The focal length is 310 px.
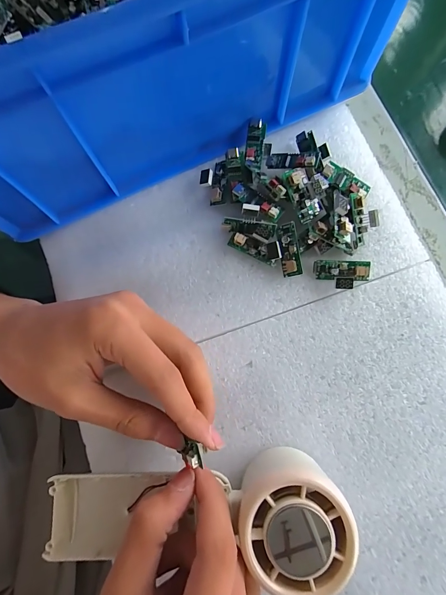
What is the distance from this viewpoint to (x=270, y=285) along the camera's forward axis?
0.231 metres

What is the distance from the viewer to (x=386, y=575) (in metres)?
0.188

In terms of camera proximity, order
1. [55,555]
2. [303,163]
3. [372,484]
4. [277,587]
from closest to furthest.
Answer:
1. [277,587]
2. [55,555]
3. [372,484]
4. [303,163]

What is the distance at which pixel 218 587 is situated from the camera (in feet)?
0.424

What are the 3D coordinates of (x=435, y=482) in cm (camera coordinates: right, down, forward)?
(13.5, 11.8, 19.9)

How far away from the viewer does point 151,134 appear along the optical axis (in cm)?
21.6

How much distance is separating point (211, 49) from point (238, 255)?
0.124 meters

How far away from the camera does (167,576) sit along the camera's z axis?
162 mm

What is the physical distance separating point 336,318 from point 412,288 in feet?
0.196

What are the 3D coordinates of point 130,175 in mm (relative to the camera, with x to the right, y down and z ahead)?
(-70, -93, 239)

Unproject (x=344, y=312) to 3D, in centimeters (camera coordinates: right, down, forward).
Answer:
(8.7, 1.0, 22.3)

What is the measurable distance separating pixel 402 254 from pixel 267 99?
15.2 cm

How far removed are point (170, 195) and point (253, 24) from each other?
0.120 m

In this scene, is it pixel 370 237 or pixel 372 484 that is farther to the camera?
pixel 370 237

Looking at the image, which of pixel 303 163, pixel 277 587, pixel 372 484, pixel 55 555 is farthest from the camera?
pixel 303 163

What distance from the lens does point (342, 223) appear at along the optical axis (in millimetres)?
215

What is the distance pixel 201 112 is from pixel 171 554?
0.267 metres

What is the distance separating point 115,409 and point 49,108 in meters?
0.161

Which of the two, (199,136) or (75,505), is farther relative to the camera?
(199,136)

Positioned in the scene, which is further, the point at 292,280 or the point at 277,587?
the point at 292,280

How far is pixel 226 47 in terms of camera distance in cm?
17.7

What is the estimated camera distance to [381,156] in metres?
0.290

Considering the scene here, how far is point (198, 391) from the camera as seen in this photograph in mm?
176
